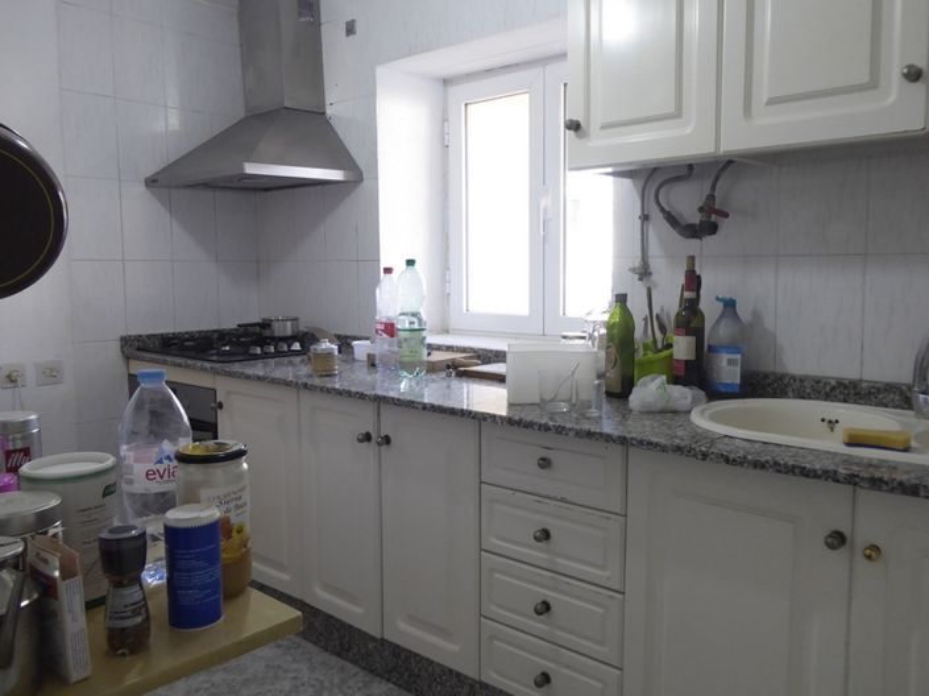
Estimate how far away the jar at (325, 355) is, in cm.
231.3
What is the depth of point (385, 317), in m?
2.606
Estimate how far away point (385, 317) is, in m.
2.606
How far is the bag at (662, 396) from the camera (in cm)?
176.2
